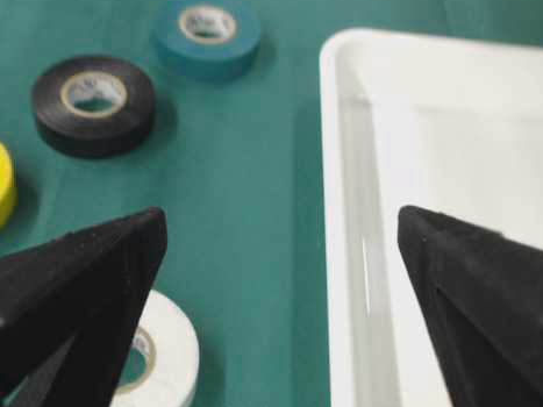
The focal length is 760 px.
**For this photo, is pixel (34, 323) or pixel (235, 306) closer to the camera? Reply in plain English.**
In the depth comparison of pixel (34, 323) and pixel (235, 306), the closer one is pixel (34, 323).

**Between pixel (93, 319) and pixel (514, 293), how far is it? Measure in cm. Reply in plain English.**
From pixel (514, 293) to pixel (93, 319) it is 7.2cm.

**Please compare pixel (93, 319) and pixel (514, 293) and say which is nearer to the camera. Reply in plain English.**
Comparing pixel (93, 319) with pixel (514, 293), the nearer to the camera is pixel (514, 293).

**How far is pixel (438, 238) away from pixel (43, 57)? Measure in cm. Reply in plain English.**
Taking depth into account, pixel (438, 238) and pixel (43, 57) are 40.6cm apart.

**What's the camera depth reading for pixel (438, 238)? Measure in cm. Reply in plain English.**
Pixel (438, 238) lies at roughly 12.8cm from the camera.

**Depth to pixel (43, 57), please. Measure in cm. Reply in plain English.**
From the look of it, pixel (43, 57) is 48.2cm from the camera.

**How far would I have to move to get from pixel (34, 323) to pixel (230, 23) in a straight line? Measure in cm. Reply in plain English.**
Between pixel (34, 323) and pixel (230, 23), the distance is 42.3cm.

**Camera-to-pixel (230, 23) range? Measure in cm. Reply in plain English.**
Measured from the camera, pixel (230, 23) is 50.0cm away.

